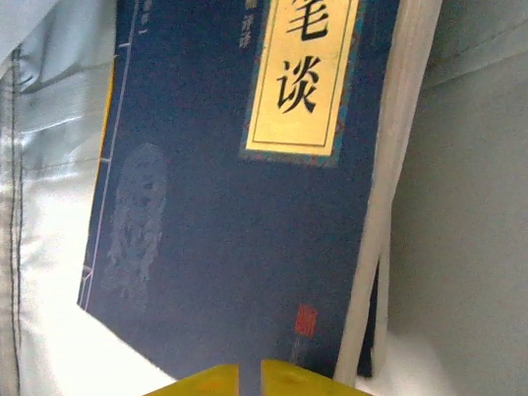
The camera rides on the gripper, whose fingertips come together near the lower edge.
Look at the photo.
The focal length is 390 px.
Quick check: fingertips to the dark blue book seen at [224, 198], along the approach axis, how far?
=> 3.0 centimetres.
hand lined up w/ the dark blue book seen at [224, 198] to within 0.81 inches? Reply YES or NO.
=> NO.
